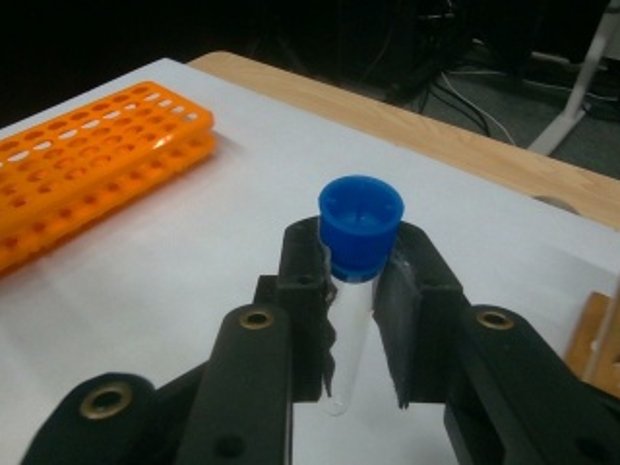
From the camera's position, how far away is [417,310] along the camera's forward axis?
7.1 centimetres

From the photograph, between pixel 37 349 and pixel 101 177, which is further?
pixel 101 177

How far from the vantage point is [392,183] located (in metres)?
0.384

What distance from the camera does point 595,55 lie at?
135.1cm

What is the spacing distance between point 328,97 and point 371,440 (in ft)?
1.408

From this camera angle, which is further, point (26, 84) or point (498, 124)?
point (498, 124)

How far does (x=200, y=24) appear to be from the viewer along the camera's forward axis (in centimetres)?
136.0

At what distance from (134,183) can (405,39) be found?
4.589 ft

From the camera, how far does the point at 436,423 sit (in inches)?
9.18

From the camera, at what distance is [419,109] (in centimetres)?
168.4

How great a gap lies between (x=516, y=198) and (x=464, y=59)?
72.85 inches

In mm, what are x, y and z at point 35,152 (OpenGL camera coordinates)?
(-241, 71, -368)

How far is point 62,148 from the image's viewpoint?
1.215 feet

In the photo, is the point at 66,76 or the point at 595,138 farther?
the point at 595,138

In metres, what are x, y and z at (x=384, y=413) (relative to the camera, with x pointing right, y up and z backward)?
(0.042, -0.103, -0.239)

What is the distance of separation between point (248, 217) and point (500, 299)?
206 millimetres

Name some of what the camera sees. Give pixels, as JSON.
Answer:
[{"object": "test tube", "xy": [349, 320]}]

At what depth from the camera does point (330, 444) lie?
8.99 inches
